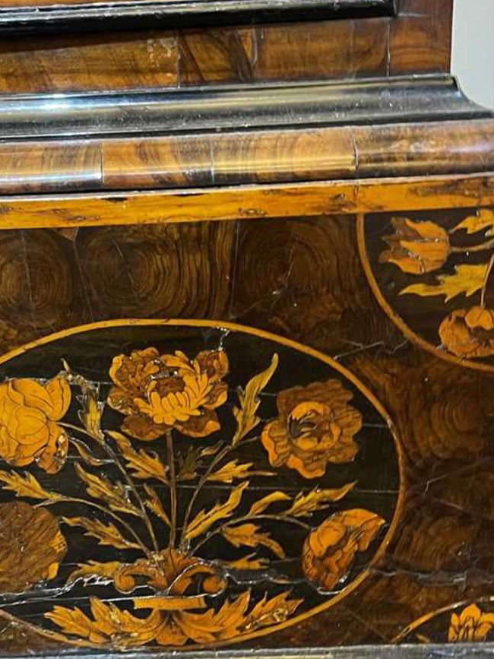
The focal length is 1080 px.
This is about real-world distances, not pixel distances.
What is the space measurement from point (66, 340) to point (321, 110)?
0.22 metres

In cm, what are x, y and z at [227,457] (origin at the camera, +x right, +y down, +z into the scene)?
(-1, 8, 70)

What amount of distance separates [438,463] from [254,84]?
0.27 meters

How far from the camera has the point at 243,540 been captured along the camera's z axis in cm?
71

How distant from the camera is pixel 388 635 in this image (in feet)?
2.44

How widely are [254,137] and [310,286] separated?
97 millimetres

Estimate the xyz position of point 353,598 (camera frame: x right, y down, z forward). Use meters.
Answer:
(0.07, 0.18, 0.73)

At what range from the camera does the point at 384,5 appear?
69 cm

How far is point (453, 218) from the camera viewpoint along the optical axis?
2.18 feet

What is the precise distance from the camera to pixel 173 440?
2.26 ft

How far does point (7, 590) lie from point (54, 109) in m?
0.32

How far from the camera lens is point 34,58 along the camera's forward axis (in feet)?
2.27

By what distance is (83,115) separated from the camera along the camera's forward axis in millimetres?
690

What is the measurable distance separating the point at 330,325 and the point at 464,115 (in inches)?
6.1

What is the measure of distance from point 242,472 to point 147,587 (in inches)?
4.1

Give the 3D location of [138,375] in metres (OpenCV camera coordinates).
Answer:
(-0.07, 0.03, 0.68)

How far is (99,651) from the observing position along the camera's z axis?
0.73 metres

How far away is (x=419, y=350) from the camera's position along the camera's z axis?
0.69 metres
